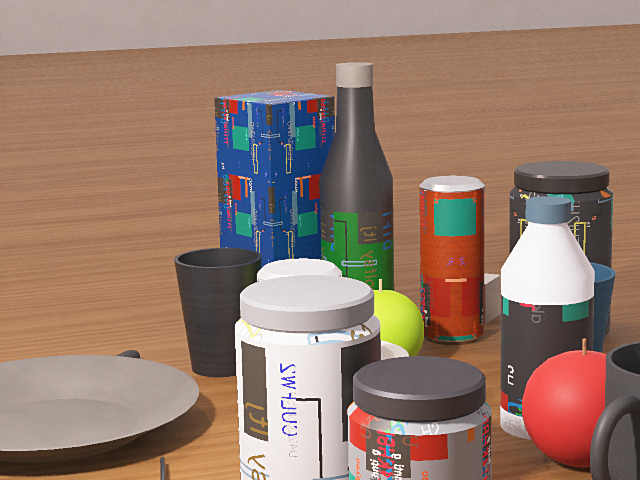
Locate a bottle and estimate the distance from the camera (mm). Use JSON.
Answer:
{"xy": [542, 302], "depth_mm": 954}

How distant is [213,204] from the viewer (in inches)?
71.25

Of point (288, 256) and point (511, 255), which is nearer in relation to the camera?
point (511, 255)

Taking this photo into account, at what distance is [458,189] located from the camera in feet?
3.82

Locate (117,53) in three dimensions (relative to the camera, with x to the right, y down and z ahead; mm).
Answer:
(-547, -504, 3913)

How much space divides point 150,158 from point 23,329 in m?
0.92

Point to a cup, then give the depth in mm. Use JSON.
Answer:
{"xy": [214, 304], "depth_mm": 1106}

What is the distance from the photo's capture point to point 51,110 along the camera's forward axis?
2.75 m

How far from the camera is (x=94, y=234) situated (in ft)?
5.42

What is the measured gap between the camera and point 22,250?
1579mm

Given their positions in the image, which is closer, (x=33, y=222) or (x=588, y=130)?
(x=33, y=222)

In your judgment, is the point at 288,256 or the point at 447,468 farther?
the point at 288,256

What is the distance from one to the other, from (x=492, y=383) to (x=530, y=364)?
13.3 cm

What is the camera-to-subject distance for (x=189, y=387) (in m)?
1.03

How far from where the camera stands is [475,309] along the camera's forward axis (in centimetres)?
119.2

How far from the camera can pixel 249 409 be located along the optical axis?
817mm

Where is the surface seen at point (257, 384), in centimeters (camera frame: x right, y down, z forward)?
(-3.5, 8.1, 80.8)

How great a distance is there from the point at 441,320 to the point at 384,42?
115.82 inches

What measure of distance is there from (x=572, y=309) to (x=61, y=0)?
3199 mm
